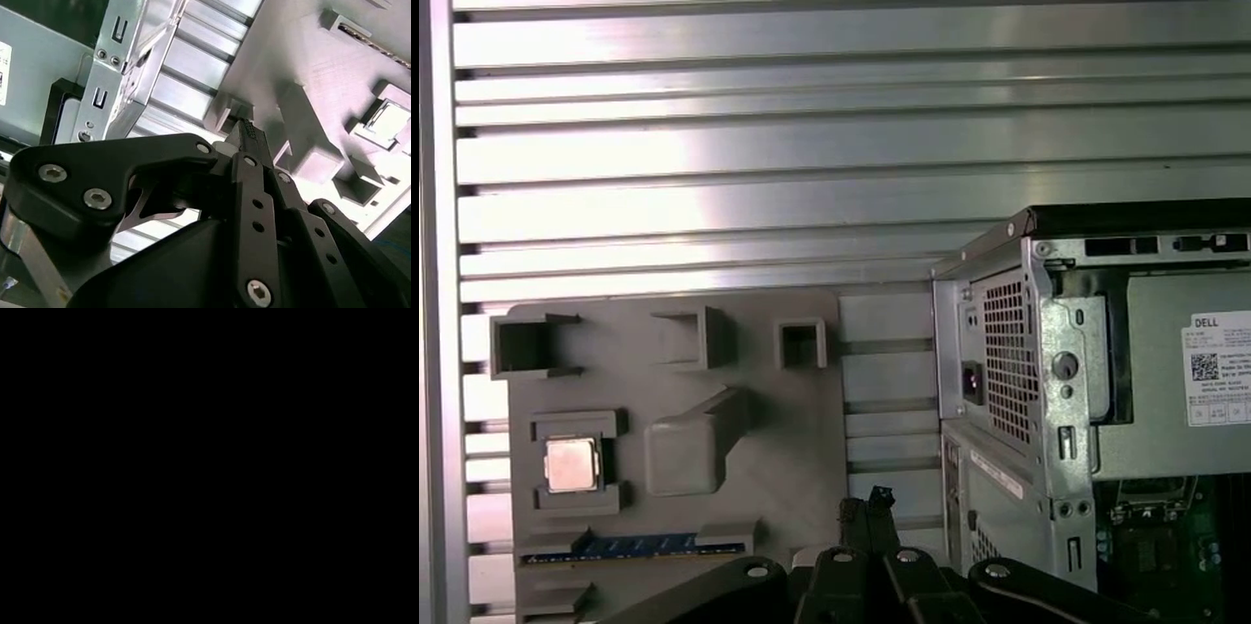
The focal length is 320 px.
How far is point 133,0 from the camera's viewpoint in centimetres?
14.1

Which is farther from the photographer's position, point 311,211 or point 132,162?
point 311,211

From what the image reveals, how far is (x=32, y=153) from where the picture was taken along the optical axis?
81 mm

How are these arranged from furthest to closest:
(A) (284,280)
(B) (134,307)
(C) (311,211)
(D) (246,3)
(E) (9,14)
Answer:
(D) (246,3) > (E) (9,14) > (C) (311,211) > (A) (284,280) > (B) (134,307)

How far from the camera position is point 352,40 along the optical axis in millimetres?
294

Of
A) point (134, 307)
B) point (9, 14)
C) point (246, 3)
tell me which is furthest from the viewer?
point (246, 3)

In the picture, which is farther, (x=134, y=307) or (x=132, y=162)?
(x=132, y=162)

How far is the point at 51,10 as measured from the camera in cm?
28.0

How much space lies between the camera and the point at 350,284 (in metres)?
0.08

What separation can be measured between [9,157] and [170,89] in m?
0.18

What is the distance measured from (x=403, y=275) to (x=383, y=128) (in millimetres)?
270

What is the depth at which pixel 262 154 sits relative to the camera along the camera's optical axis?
0.14 meters

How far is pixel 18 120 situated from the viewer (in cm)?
19.4

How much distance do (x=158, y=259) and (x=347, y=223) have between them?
0.08 m

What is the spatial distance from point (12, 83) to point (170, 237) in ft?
0.51

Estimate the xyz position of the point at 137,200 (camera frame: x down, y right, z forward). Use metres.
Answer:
(0.015, -0.022, 0.105)

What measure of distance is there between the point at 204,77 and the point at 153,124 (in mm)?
82

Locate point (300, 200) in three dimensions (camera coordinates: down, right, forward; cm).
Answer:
(1.8, 3.7, 11.8)

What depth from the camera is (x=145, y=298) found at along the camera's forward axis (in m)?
0.06

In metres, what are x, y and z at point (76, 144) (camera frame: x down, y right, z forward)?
(-0.003, -0.037, 0.092)

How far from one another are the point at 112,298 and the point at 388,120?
0.34 meters

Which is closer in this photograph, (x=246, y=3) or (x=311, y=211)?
(x=311, y=211)

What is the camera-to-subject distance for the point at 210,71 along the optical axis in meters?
0.33
